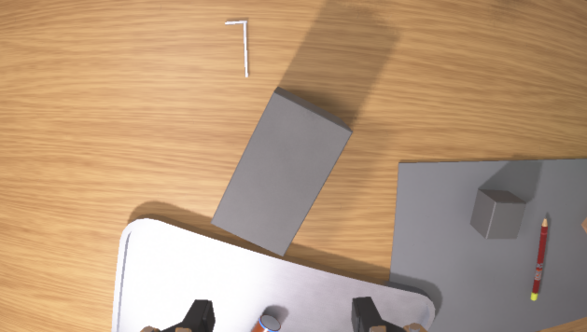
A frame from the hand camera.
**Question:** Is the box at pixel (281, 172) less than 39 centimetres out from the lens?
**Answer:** Yes

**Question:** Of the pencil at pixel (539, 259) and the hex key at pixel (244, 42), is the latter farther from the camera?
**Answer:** No

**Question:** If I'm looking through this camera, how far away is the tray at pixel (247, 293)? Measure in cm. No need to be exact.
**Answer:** 32 centimetres

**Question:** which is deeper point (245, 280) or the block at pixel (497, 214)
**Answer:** Point (245, 280)

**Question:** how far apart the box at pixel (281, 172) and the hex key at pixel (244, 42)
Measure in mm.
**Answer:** 106 millimetres

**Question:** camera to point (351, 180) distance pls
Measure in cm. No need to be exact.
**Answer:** 30 centimetres

